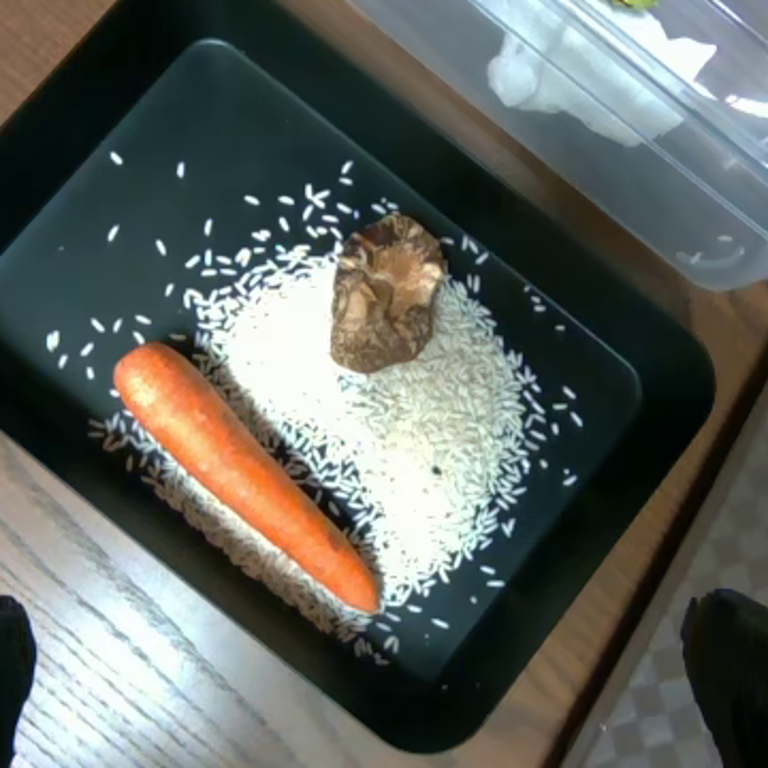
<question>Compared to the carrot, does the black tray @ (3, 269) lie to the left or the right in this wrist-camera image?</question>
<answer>Left.</answer>
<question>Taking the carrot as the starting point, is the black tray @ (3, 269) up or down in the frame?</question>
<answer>Up.</answer>
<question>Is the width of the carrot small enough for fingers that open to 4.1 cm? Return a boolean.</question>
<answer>True</answer>
